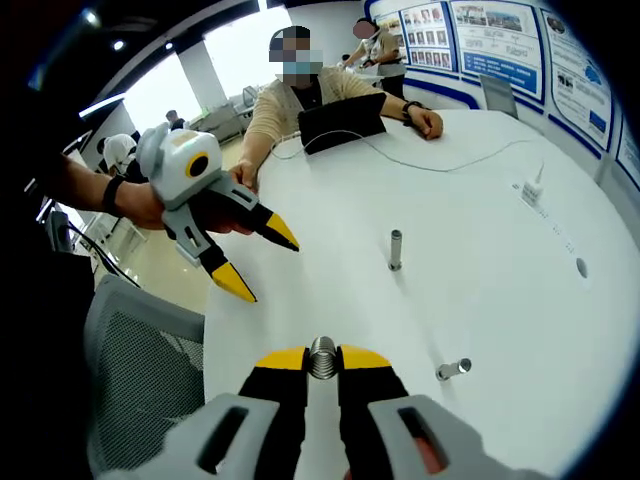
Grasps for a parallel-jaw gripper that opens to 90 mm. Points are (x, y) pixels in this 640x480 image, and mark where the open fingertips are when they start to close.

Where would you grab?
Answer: [[437, 381], [464, 356]]

